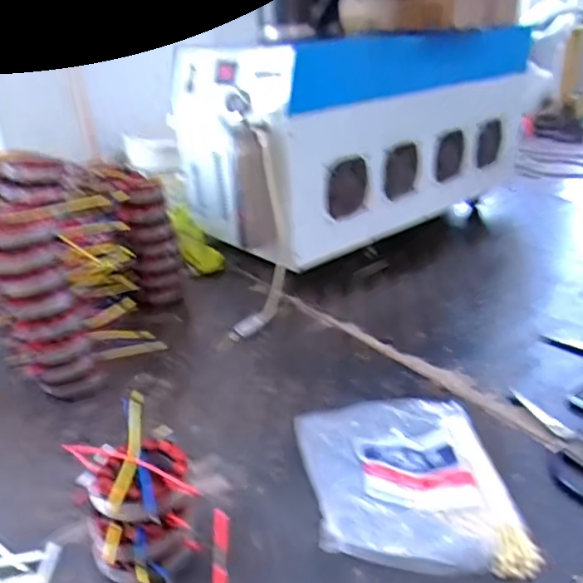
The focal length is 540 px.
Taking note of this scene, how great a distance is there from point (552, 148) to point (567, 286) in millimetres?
1253

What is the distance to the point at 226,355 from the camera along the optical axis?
830 millimetres

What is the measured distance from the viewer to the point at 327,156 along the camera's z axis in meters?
0.956

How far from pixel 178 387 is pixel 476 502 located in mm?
420

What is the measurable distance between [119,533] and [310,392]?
337 millimetres

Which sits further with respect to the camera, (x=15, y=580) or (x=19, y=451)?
(x=19, y=451)

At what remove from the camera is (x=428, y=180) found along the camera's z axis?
1.165m

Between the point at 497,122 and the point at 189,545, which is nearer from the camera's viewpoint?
the point at 189,545

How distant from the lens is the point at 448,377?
0.744 meters

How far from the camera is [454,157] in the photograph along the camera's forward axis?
3.959 feet

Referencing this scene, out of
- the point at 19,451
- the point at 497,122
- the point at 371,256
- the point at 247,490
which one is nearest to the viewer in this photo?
the point at 247,490

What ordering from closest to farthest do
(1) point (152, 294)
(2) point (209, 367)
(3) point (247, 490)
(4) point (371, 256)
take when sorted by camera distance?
(3) point (247, 490) < (2) point (209, 367) < (1) point (152, 294) < (4) point (371, 256)

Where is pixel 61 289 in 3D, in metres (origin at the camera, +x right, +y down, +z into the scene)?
(-0.305, -0.003, 0.720)

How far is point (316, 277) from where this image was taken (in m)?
1.073

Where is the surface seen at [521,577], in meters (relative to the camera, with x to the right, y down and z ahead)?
(0.201, 0.250, 0.475)

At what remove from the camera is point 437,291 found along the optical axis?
100.4 centimetres

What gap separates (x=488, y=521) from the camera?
20.26 inches

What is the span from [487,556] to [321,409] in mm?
267

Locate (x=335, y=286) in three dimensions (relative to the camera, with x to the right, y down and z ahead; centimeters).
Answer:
(8.5, -0.9, 103.9)

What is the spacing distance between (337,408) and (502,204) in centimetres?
89.0

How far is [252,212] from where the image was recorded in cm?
95.5

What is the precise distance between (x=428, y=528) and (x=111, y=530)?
28.2 cm
